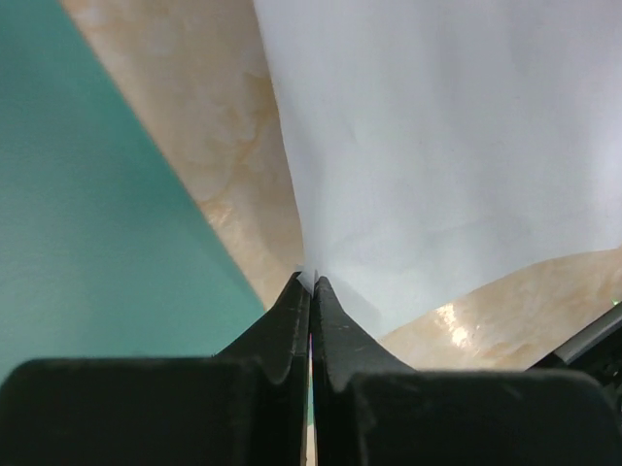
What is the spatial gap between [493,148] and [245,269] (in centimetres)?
14.3

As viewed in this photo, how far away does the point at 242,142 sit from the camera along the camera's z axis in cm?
18.0

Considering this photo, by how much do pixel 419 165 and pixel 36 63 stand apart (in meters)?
0.167

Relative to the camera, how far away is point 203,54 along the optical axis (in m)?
0.161

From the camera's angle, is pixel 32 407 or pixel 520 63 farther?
pixel 520 63

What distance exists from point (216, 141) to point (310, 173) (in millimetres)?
45

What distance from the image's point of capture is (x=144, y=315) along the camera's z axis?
0.653ft

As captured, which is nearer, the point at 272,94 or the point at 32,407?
the point at 32,407

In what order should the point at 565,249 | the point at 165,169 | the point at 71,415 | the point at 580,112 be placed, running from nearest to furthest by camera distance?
the point at 71,415 → the point at 165,169 → the point at 580,112 → the point at 565,249

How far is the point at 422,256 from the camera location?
238 mm

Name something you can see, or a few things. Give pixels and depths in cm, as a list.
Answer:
- top sheet [473, 146]: 21.7 cm

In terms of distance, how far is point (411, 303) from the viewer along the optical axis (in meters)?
0.250

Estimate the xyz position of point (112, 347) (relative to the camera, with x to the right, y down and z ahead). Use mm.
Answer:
(-96, 55, 200)

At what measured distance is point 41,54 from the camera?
0.145 meters

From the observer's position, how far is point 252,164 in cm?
18.5

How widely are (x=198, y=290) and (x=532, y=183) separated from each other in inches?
7.61

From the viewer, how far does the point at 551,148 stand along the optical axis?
0.233 m

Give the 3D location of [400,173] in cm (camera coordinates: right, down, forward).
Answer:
(4.5, -3.0, 21.1)
